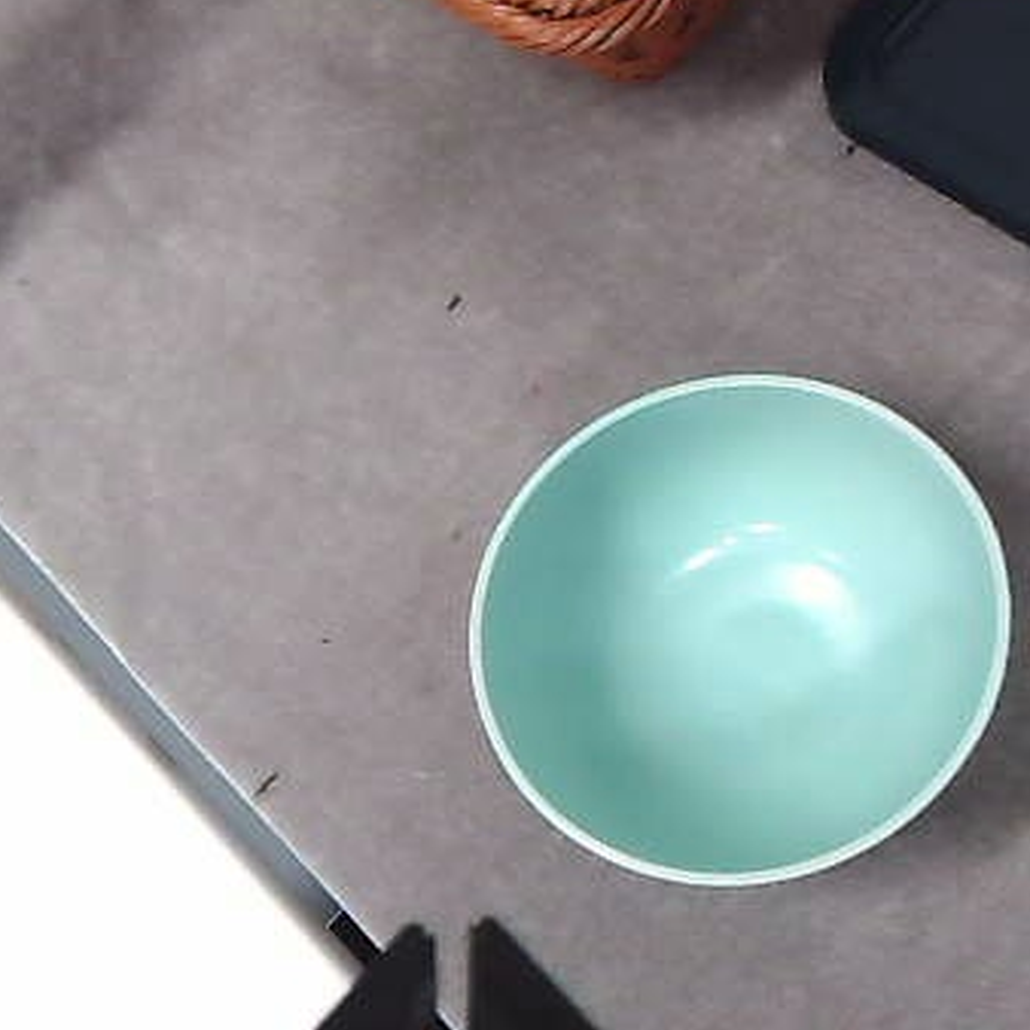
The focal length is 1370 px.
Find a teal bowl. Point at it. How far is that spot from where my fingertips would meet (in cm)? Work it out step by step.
Where the fingertips would meet: at (455, 968), depth ≈ 12.3 cm
Teal bowl: at (742, 626), depth ≈ 36.2 cm
Ahead = object depth - fingertip depth = 36.2 - 12.3 = 23.9 cm
Right of the fingertips ≈ 7.7 cm
Down from the fingertips ≈ -3.3 cm
Total distance = √(ahead² + right² + down²) = √(23.9² + 7.7² + (-3.3)²) = 25.3 cm
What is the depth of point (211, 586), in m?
0.425
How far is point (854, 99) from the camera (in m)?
0.390
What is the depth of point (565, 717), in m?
0.349
